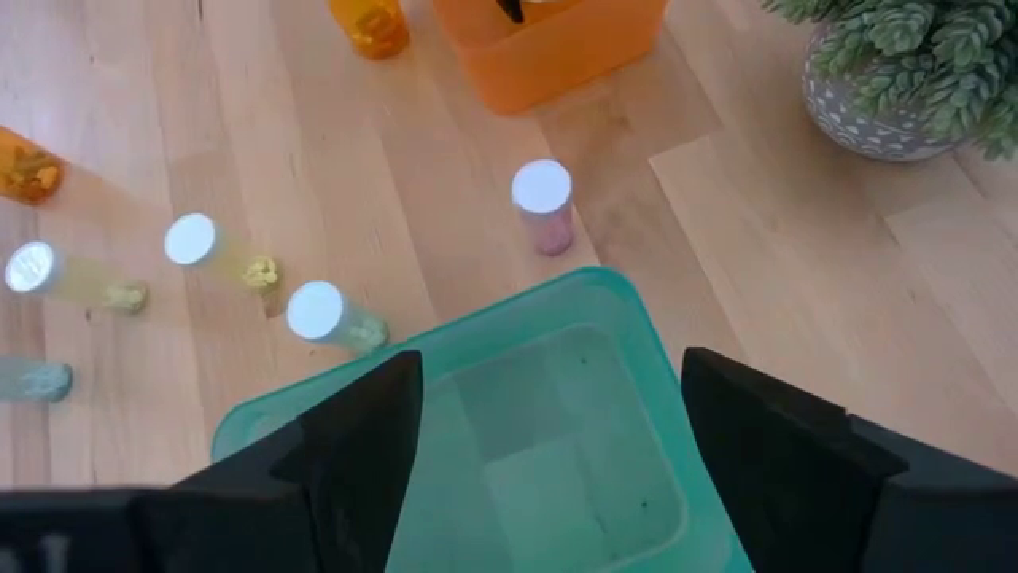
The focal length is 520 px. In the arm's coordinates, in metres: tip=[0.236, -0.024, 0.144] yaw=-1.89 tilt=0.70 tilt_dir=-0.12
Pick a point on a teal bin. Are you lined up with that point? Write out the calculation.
Teal bin: at (560, 479)
Going straight down, the gripper lands at: (581, 423)
Offset right in the picture ≈ -0.011 m
Offset up in the picture ≈ -0.027 m
Picture right, in the arm's axes = (cos(yaw), sin(yaw)) = (cos(-1.89), sin(-1.89)) = (-0.314, -0.949)
Picture up, in the arm's axes = (-sin(yaw), cos(yaw)) = (0.949, -0.314)
Move = offset right · picture right + offset up · picture up = -0.011 · (-0.314, -0.949) + (-0.027) · (0.949, -0.314) = (-0.022, 0.019) m
Goal = tip + move = (0.236, -0.024) + (-0.022, 0.019) = (0.214, -0.005) m
Distance to move = √((-0.022)² + 0.019²) = 0.029 m
Lined up (within 0.02 m)? 0.029 ≥ 0.02, so no
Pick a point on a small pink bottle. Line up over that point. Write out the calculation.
Small pink bottle: at (543, 182)
Going straight down, the gripper lands at: (581, 423)
Offset right in the picture ≈ -0.011 m
Offset up in the picture ≈ 0.099 m
Picture right, in the arm's axes = (cos(yaw), sin(yaw)) = (cos(-1.89), sin(-1.89)) = (-0.314, -0.949)
Picture up, in the arm's axes = (-sin(yaw), cos(yaw)) = (0.949, -0.314)
Move = offset right · picture right + offset up · picture up = -0.011 · (-0.314, -0.949) + 0.099 · (0.949, -0.314) = (0.097, -0.021) m
Goal = tip + move = (0.236, -0.024) + (0.097, -0.021) = (0.333, -0.045) m
Distance to move = √(0.097² + (-0.021)²) = 0.099 m
Lined up already (within 0.02 m)? 0.099 ≥ 0.02, so no
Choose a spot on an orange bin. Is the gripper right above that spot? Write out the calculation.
Orange bin: at (528, 58)
Going straight down, the gripper lands at: (581, 423)
Offset right in the picture ≈ -0.017 m
Offset up in the picture ≈ 0.179 m
Picture right, in the arm's axes = (cos(yaw), sin(yaw)) = (cos(-1.89), sin(-1.89)) = (-0.314, -0.949)
Picture up, in the arm's axes = (-sin(yaw), cos(yaw)) = (0.949, -0.314)
Move = offset right · picture right + offset up · picture up = -0.017 · (-0.314, -0.949) + 0.179 · (0.949, -0.314) = (0.175, -0.040) m
Goal = tip + move = (0.236, -0.024) + (0.175, -0.040) = (0.411, -0.064) m
Distance to move = √(0.175² + (-0.040)²) = 0.180 m
Lined up (within 0.02 m)? 0.180 ≥ 0.02, so no
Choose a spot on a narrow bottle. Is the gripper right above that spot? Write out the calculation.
Narrow bottle: at (29, 166)
Going straight down, the gripper lands at: (581, 423)
Offset right in the picture ≈ -0.346 m
Offset up in the picture ≈ 0.161 m
Picture right, in the arm's axes = (cos(yaw), sin(yaw)) = (cos(-1.89), sin(-1.89)) = (-0.314, -0.949)
Picture up, in the arm's axes = (-sin(yaw), cos(yaw)) = (0.949, -0.314)
Move = offset right · picture right + offset up · picture up = -0.346 · (-0.314, -0.949) + 0.161 · (0.949, -0.314) = (0.261, 0.278) m
Goal = tip + move = (0.236, -0.024) + (0.261, 0.278) = (0.497, 0.254) m
Distance to move = √(0.261² + 0.278²) = 0.381 m
Lined up (within 0.02 m)? 0.381 ≥ 0.02, so no
